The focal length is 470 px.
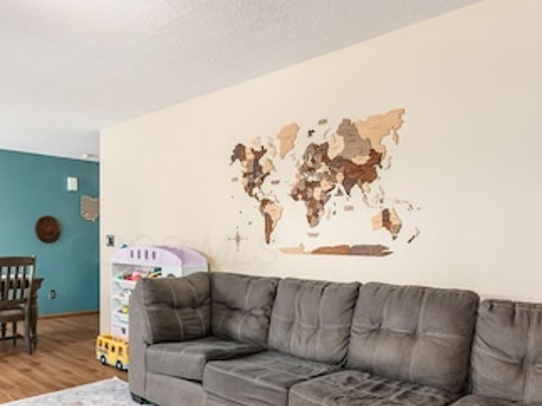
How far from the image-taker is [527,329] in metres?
2.35

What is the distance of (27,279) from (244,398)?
114 inches

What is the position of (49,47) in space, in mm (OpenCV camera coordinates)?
(-1415, -990, 2899)

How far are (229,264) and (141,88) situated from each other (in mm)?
1597

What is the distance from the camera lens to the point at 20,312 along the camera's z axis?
4.20 meters

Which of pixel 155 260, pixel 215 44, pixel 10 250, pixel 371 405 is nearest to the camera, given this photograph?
pixel 371 405

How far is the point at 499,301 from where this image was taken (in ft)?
8.27

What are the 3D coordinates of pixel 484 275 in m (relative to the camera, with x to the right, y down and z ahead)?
(1.08, 0.40, 2.74)

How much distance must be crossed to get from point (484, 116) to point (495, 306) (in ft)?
3.24

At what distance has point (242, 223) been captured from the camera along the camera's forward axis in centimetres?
377

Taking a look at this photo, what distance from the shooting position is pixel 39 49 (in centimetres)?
291

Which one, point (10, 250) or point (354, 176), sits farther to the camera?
point (10, 250)

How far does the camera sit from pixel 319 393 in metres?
2.24

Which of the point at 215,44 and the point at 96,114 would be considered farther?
the point at 96,114

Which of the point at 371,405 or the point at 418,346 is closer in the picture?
the point at 371,405

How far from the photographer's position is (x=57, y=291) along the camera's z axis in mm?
6258

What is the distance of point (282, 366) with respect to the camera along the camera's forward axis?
2664 mm

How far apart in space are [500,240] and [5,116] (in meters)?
4.27

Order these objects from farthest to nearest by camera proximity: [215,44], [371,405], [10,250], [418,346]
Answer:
[10,250] > [215,44] > [418,346] > [371,405]

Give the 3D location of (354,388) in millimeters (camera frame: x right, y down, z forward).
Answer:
(387, 901, 2337)

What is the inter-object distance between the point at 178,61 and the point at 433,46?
1.56m

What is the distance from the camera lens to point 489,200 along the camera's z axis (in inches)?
109

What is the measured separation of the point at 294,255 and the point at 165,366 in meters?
1.20
